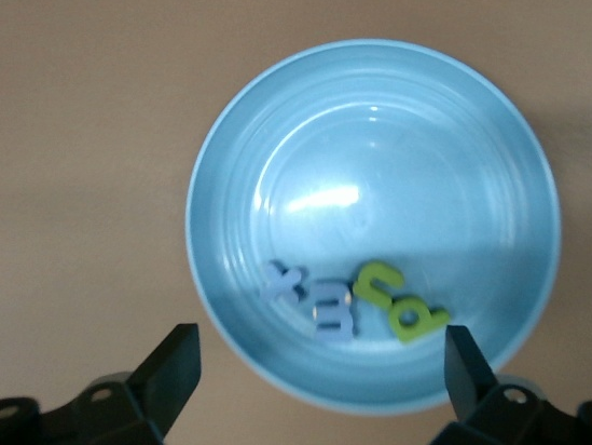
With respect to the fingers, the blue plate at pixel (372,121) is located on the right.
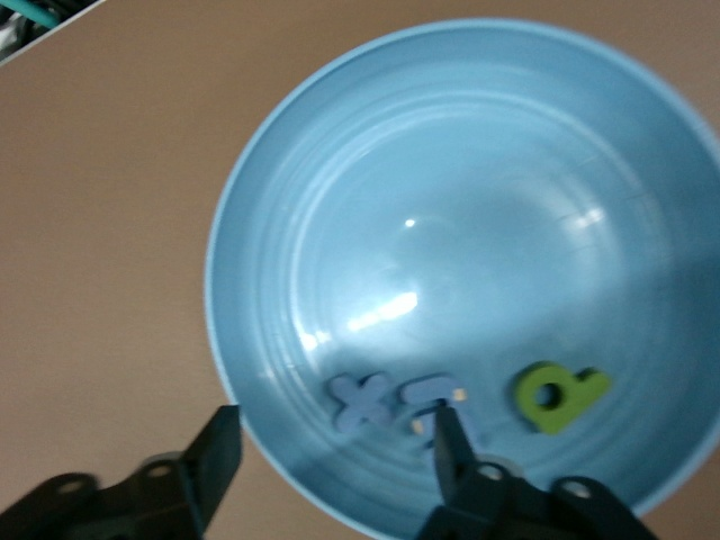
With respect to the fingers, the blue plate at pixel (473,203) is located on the right.
